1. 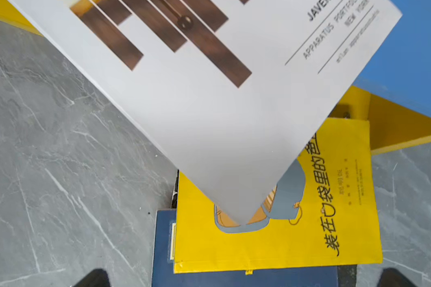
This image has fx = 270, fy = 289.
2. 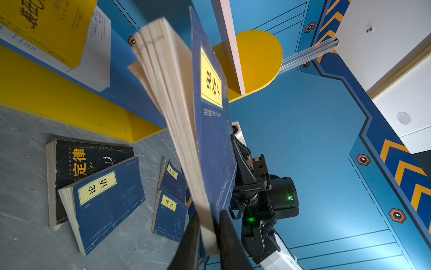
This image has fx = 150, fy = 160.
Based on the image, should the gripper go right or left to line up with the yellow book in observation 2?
left
